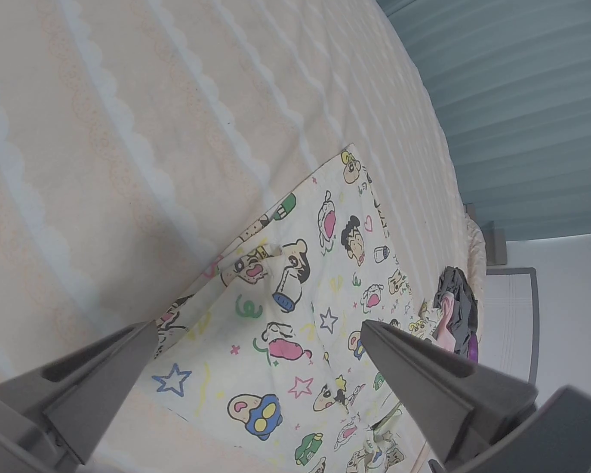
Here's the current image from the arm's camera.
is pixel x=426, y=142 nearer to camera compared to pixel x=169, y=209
No

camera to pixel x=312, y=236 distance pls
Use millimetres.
Approx. 214 mm

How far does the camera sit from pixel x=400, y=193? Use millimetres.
Approx. 407 mm

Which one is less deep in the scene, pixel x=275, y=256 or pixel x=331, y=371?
Pixel x=275, y=256

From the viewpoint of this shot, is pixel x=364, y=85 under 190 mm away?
No

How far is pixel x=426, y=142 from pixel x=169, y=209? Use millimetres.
Approx. 784 mm

